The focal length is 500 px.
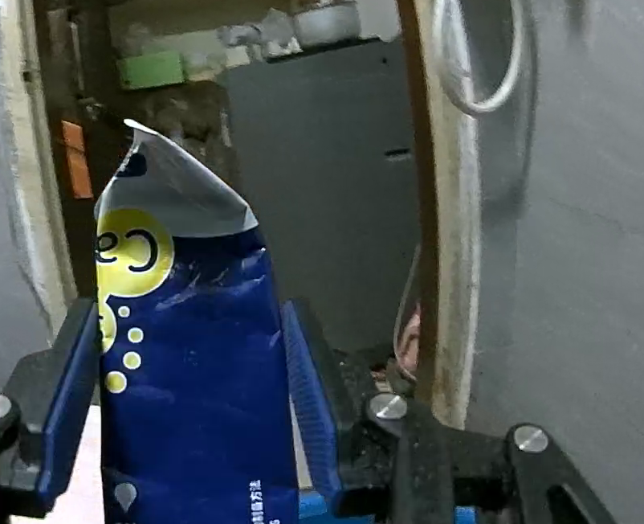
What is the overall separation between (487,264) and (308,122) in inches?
20.53

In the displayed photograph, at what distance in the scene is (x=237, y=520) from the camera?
97 mm

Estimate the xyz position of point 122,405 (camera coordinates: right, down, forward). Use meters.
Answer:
(-0.042, 0.033, 0.101)

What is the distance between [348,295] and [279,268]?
197 mm

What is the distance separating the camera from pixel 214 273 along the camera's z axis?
11.7 cm

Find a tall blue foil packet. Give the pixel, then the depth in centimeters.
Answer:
(196, 419), 10.4 centimeters

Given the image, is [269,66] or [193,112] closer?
[269,66]

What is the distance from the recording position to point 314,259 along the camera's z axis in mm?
1208

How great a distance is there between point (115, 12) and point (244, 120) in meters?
1.129

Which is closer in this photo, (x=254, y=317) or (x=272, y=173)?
(x=254, y=317)

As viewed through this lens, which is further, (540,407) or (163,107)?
(163,107)

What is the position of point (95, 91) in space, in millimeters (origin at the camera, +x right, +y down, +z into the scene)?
(-712, -544, 1387)

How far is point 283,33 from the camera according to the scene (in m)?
1.904

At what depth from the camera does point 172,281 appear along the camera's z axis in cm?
11.4

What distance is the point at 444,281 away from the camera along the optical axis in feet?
3.026

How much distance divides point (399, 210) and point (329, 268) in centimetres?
22.6

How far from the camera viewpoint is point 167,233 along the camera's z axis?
0.387 feet

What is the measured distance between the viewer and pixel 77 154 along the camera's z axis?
4.633 ft
